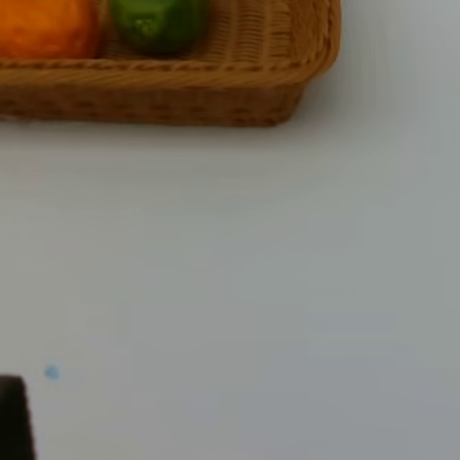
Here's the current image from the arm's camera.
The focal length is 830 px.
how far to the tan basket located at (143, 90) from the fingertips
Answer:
15.7 inches
